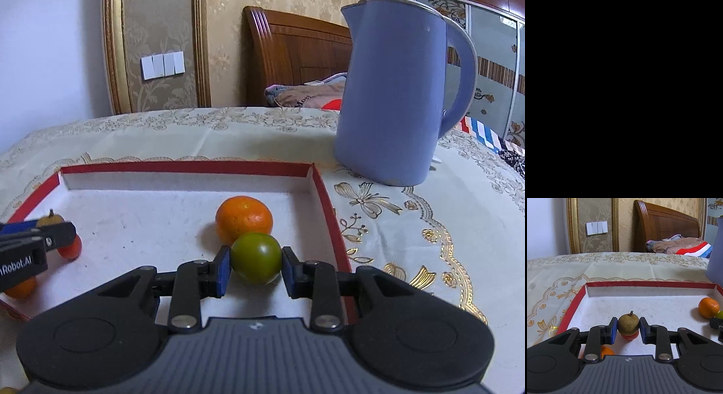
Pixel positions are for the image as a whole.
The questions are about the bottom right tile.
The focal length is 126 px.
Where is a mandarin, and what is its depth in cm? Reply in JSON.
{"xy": [709, 308], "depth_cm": 19.5}
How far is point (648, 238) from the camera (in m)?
1.08
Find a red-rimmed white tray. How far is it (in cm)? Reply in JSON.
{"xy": [646, 284], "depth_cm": 25.9}
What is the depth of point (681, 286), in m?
0.26
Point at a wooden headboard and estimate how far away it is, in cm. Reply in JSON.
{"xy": [666, 222], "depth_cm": 126.0}
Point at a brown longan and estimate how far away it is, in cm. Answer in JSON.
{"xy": [628, 325], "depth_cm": 13.9}
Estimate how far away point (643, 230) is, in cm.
104.3
